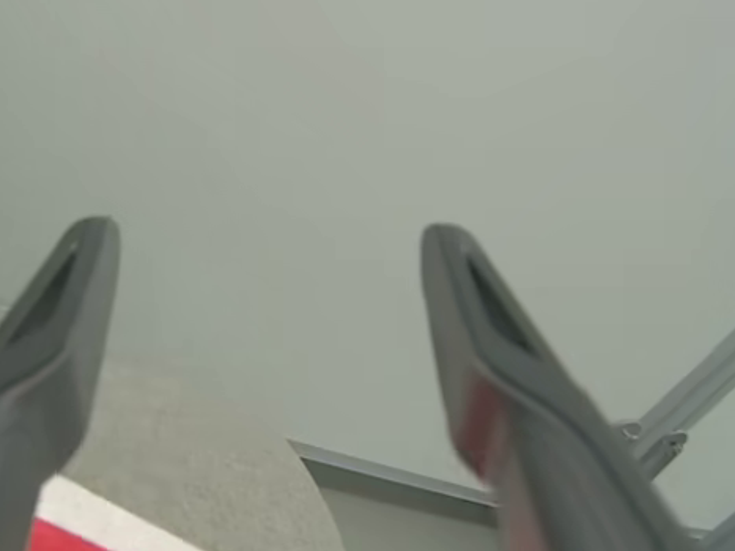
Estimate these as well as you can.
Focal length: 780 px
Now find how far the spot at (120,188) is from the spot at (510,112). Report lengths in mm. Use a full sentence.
A straight line from the spot at (510,112) to the spot at (120,188) would be 320 mm long.
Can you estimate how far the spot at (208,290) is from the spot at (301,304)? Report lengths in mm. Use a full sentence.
From the spot at (301,304) to the spot at (208,290) it is 87 mm.
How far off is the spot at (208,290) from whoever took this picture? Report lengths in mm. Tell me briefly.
The depth at the spot at (208,290) is 673 mm.
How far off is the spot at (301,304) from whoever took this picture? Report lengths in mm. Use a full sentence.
The distance from the camera to the spot at (301,304) is 703 mm.
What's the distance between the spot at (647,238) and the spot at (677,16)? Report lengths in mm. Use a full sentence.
The spot at (647,238) and the spot at (677,16) sit about 204 mm from each other.
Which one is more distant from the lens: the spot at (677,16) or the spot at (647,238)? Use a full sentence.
Of the spot at (677,16) and the spot at (647,238), the one farther from the camera is the spot at (647,238).
